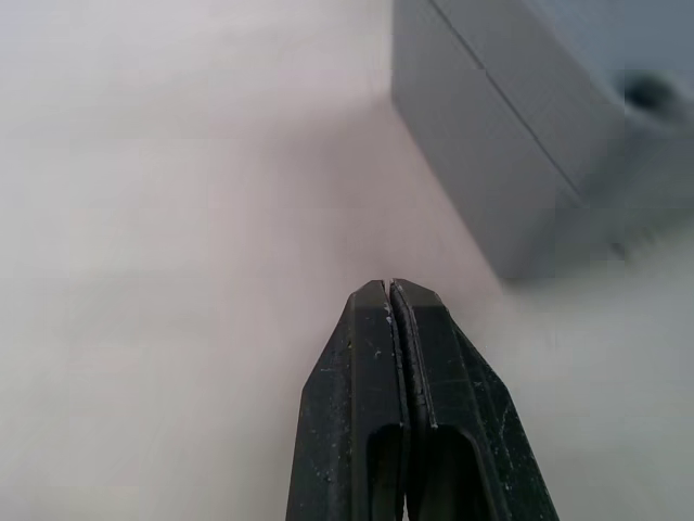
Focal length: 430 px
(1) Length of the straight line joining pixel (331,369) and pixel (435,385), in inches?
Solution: My estimate is 0.7 in.
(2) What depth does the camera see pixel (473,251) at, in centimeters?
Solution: 10.7 cm, roughly.
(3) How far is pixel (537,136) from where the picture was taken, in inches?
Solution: About 2.8 in from the camera.
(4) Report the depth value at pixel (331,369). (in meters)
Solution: Pixel (331,369) sits about 0.068 m away.
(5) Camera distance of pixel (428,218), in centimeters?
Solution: It's roughly 11.3 cm from the lens.
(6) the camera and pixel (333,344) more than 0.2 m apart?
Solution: No.
